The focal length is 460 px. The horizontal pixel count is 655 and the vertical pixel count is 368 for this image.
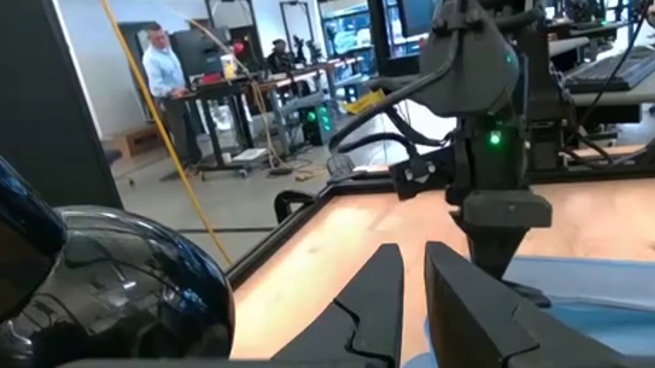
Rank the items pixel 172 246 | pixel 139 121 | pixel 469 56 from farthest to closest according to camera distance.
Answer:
pixel 139 121 → pixel 469 56 → pixel 172 246

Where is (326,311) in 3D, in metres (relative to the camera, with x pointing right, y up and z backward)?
(0.000, -0.020, -0.072)

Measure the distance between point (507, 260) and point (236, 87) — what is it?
14.064ft

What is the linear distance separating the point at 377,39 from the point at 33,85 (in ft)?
5.13

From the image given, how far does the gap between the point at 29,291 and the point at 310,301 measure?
1.200ft

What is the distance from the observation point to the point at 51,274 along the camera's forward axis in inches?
6.73

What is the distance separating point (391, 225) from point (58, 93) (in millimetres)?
2021

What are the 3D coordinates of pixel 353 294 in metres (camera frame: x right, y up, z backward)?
(0.004, -0.019, -0.078)

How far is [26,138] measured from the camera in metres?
1.96

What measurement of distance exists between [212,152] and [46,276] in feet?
16.37

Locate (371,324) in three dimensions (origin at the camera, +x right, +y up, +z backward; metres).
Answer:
(0.007, -0.020, -0.067)

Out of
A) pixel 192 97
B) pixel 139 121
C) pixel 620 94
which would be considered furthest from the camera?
pixel 139 121

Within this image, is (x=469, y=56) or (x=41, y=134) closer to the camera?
(x=469, y=56)

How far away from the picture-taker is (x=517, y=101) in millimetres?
350

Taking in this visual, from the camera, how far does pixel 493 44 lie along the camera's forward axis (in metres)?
0.28

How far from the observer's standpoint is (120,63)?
17.180ft

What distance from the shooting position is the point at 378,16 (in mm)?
1289

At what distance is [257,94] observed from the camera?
4397 millimetres

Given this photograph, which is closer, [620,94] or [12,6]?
[620,94]

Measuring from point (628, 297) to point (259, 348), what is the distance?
33.4cm

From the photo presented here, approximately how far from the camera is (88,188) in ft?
7.21

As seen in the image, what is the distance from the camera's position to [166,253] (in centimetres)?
21.8

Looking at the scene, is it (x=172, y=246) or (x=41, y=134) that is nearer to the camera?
(x=172, y=246)
